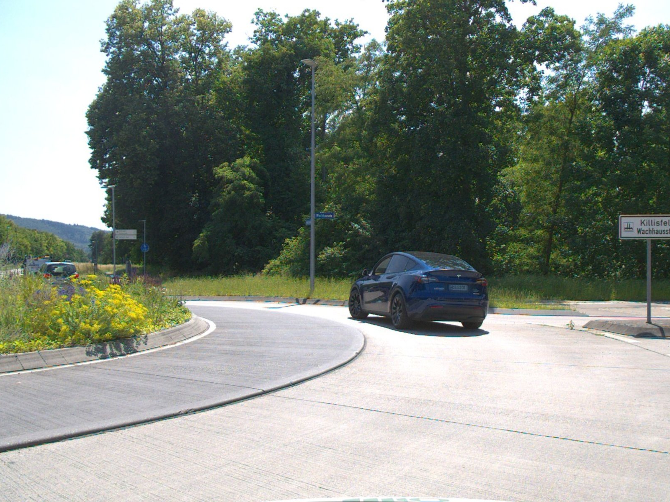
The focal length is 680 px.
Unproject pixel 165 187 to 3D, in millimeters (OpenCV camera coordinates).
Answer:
(-14989, -5411, 60468)

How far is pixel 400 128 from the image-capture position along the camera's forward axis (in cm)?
3482

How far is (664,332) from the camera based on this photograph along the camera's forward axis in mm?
13586

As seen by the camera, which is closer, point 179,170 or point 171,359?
point 171,359

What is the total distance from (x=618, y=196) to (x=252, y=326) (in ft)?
86.6

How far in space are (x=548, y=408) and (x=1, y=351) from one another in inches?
251

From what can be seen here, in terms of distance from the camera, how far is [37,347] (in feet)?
28.7

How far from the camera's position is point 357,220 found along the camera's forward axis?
39.8 metres

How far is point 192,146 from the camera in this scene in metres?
57.3

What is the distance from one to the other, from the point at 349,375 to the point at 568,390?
2635mm

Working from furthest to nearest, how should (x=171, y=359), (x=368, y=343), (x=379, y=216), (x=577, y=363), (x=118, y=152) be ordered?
(x=118, y=152)
(x=379, y=216)
(x=368, y=343)
(x=577, y=363)
(x=171, y=359)

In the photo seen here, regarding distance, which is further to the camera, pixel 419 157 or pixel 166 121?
pixel 166 121

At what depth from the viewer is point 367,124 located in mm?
35382

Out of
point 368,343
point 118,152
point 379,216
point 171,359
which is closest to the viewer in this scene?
point 171,359

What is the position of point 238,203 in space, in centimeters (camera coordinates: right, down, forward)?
(-673, -320, 4754)

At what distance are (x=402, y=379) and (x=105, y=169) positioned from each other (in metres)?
48.8

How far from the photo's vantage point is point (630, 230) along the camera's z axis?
14.6 meters

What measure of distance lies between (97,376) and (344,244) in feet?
99.2

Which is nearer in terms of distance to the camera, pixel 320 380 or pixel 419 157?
pixel 320 380

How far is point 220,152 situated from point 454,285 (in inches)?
1766

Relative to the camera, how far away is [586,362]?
997cm

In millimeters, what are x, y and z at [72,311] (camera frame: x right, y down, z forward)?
(-3791, 829, 9930)

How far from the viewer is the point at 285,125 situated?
57.0m
